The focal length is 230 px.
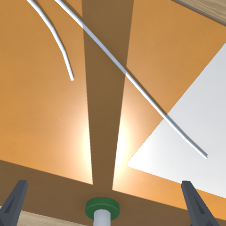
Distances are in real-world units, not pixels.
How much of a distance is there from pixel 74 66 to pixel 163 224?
1.753ft

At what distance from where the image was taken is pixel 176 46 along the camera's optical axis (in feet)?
1.073

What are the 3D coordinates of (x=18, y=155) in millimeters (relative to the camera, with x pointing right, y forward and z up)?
(-203, 473, -91)

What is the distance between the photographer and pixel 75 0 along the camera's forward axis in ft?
0.944

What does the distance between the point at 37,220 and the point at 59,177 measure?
0.249m

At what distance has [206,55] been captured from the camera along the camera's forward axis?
336 mm

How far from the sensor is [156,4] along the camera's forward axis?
0.959ft

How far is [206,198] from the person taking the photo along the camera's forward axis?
0.565 m

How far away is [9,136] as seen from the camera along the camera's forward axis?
438mm

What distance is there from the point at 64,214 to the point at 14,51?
48.0 centimetres

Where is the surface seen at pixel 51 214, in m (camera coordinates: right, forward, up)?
(-0.173, 0.623, -0.283)

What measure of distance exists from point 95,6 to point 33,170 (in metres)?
0.377

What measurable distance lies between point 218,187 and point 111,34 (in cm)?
43.6

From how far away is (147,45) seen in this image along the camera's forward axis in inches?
12.81

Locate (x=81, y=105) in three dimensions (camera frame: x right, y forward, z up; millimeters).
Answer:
(-54, 391, 13)

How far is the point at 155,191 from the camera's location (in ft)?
1.804

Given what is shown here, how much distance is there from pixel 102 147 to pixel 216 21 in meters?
0.288

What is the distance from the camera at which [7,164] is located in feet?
1.612
